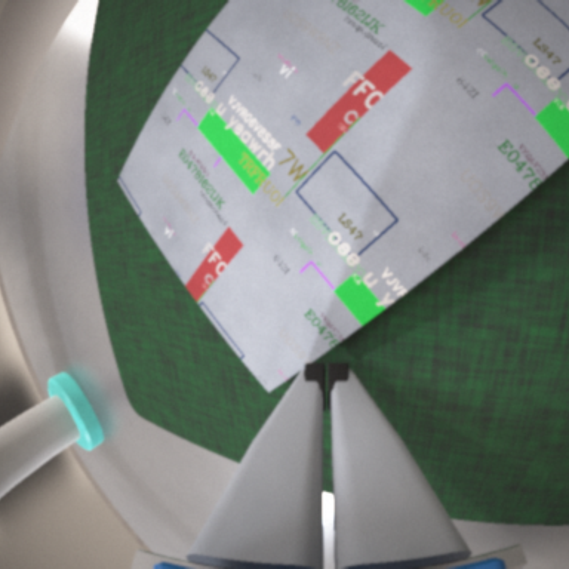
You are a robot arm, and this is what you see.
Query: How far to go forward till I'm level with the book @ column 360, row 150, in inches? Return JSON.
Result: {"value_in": 0.3}
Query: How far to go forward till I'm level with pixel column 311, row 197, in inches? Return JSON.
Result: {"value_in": 0.4}
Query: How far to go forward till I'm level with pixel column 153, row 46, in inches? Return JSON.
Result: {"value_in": 2.9}
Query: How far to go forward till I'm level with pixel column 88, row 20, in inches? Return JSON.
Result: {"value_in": 4.6}
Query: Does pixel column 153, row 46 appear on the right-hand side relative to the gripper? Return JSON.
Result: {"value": false}
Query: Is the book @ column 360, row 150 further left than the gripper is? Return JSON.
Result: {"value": false}
